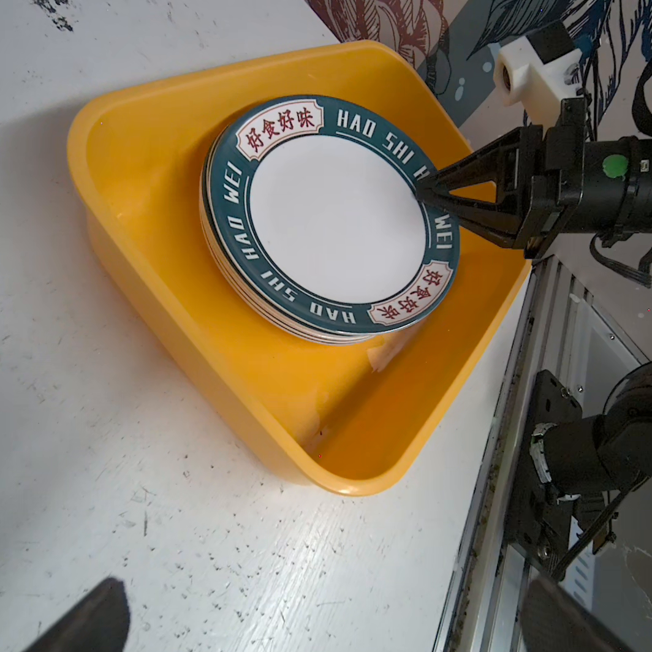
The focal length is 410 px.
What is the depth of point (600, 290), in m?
0.608
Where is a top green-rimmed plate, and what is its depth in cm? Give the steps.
Location: (336, 228)
Opposite edges: (222, 131), (434, 309)
Size in pixels = √((434 - 222)² + (309 - 131)²) = 277 px
Actual size ≈ 19.0 cm
Distance from the camera = focal length × actual size / size in pixels = 410 × 19.0 / 277 = 28.1 cm
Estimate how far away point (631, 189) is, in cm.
26.0
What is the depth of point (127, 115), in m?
0.221
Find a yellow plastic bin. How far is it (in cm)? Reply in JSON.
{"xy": [146, 190], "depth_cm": 27.7}
